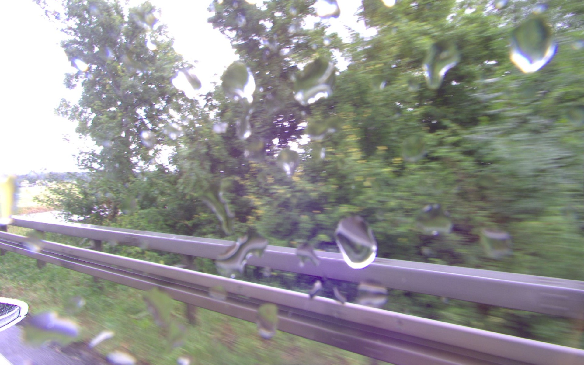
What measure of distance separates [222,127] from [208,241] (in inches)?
103

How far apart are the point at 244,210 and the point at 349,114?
8.90 feet

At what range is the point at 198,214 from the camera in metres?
6.93

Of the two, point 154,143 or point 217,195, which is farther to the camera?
point 154,143

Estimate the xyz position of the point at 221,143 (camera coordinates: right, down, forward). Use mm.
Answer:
(-1430, -860, 6002)

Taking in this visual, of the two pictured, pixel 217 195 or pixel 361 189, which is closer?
pixel 361 189

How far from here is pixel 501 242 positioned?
331 cm

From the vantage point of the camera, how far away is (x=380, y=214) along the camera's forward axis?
4.24 m

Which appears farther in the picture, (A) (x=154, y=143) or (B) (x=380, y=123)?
(A) (x=154, y=143)

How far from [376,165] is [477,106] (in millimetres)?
2266

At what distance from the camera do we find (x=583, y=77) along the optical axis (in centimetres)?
308

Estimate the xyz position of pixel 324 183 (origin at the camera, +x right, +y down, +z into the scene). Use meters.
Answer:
(0.55, -0.07, 5.15)

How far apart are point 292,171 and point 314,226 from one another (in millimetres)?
1045

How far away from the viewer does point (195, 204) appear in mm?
6465

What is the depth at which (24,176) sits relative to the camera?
7911 mm

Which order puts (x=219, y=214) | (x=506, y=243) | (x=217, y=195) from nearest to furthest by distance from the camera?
(x=506, y=243) → (x=217, y=195) → (x=219, y=214)

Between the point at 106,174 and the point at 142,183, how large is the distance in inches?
86.5

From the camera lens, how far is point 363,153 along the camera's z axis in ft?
17.3

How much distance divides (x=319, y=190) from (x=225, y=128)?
8.88ft

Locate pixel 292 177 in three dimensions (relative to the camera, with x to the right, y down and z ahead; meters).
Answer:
(0.00, -0.17, 4.90)

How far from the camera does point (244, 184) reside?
20.7ft

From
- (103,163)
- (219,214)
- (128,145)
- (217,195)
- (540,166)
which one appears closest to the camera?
(540,166)

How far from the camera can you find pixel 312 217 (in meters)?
4.49
